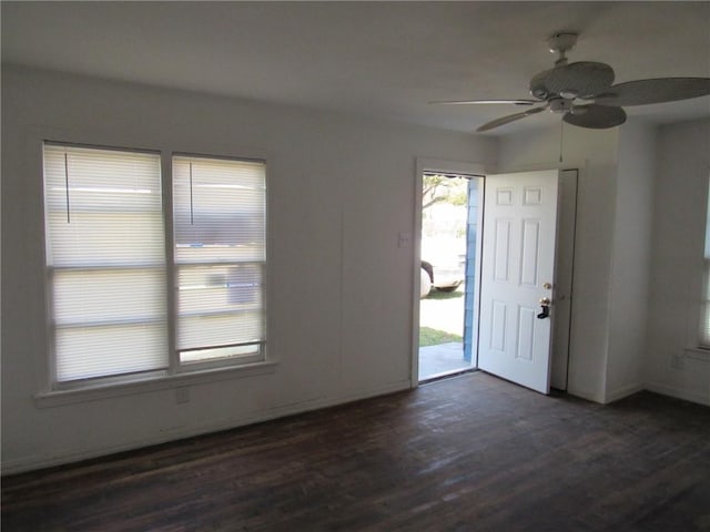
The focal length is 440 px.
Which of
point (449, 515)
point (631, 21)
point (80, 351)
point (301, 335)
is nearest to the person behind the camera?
point (631, 21)

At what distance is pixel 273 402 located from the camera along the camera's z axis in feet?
11.4

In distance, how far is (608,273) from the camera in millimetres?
3756

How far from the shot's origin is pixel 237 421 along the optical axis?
3330 mm

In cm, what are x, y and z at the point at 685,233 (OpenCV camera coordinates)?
(291, -29, 388)

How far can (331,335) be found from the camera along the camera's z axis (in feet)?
12.1

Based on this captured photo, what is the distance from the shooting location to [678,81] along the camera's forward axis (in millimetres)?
1652

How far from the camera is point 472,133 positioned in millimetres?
4301

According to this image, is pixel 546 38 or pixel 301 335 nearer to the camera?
pixel 546 38

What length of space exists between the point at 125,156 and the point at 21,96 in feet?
1.98

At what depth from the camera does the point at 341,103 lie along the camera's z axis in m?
3.26

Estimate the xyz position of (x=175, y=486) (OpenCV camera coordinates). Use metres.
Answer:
(-1.05, 1.29, 2.57)

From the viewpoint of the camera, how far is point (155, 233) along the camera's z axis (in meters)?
2.97

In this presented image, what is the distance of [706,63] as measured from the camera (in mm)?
2381

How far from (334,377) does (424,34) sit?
2.69m

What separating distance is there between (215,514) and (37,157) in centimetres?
228

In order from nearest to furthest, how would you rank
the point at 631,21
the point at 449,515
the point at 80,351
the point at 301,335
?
the point at 631,21, the point at 449,515, the point at 80,351, the point at 301,335

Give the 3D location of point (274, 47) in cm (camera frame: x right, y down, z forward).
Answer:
(-40, -109, 219)

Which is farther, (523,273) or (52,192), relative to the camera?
(523,273)

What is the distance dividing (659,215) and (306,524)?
393cm

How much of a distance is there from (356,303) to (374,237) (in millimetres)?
591

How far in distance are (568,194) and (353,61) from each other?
2554 mm

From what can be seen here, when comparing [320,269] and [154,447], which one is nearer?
[154,447]
